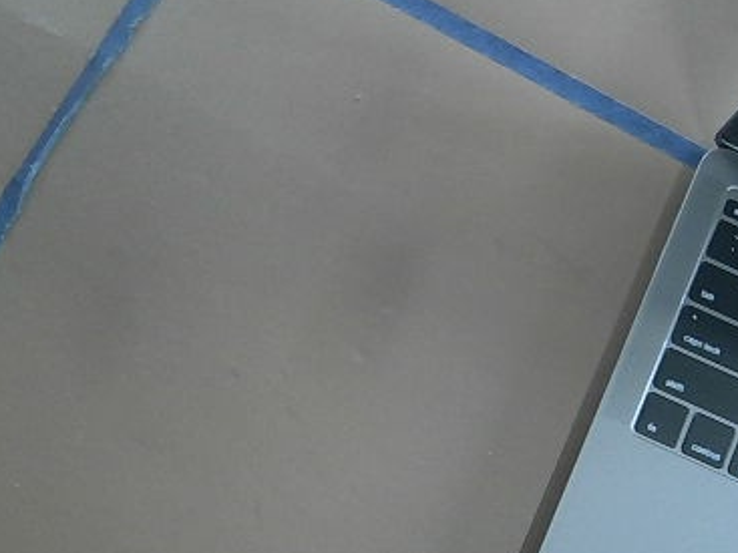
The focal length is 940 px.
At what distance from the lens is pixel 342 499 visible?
0.339 m

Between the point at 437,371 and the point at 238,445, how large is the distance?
0.258ft

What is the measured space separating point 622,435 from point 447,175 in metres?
0.121

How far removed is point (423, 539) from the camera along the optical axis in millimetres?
336

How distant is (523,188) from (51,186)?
0.180 m

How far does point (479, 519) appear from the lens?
0.338m

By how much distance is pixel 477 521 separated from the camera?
0.338m

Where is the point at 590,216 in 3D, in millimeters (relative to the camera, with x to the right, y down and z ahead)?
(87, -24, 367)

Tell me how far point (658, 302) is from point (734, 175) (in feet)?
0.202

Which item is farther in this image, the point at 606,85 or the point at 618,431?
the point at 606,85

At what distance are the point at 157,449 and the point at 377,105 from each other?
0.156 m

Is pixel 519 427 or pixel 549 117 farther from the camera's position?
pixel 549 117

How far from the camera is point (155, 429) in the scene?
344mm

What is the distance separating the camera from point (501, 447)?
0.345 m

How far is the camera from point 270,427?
34.5 centimetres

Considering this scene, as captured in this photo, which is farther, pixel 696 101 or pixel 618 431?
pixel 696 101

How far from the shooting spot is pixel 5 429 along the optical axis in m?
0.343

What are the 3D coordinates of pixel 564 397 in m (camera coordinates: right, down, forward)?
(0.074, 0.046, 0.350)

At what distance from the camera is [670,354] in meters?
0.349

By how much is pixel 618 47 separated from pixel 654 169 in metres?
0.054

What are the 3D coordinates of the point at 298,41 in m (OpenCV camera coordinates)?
(-0.027, -0.092, 0.382)
